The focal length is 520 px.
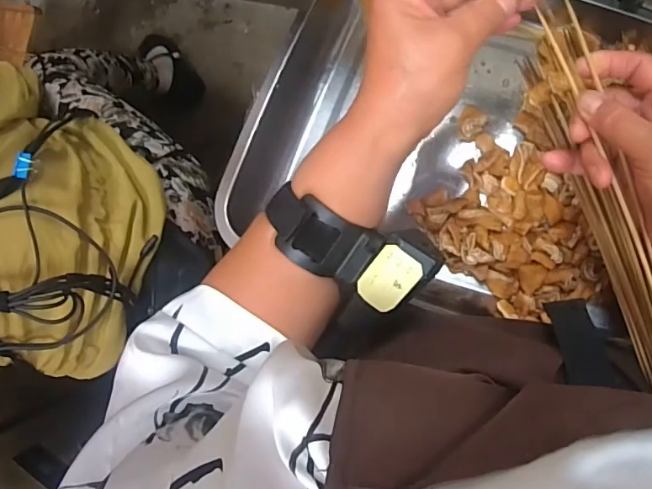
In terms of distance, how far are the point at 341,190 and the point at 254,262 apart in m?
0.067

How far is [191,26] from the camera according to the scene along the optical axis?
1131mm

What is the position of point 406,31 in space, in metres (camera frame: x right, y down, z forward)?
(0.040, -0.113, 0.257)

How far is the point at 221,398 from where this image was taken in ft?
0.893

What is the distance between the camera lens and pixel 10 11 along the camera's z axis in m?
0.889

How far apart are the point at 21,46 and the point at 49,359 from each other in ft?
2.125

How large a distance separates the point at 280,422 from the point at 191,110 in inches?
41.34

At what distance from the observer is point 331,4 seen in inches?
16.46

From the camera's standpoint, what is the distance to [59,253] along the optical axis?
57.1 centimetres

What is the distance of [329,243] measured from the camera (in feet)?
0.935

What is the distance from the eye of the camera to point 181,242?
26.78 inches

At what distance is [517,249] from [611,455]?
0.705ft

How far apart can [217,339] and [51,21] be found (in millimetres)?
1483

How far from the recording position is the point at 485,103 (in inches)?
15.79

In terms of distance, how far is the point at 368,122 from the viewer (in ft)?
0.883

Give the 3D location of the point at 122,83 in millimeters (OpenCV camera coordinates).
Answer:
(-411, -292, 925)

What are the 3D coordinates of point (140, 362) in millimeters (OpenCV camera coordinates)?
(-112, 71, 289)
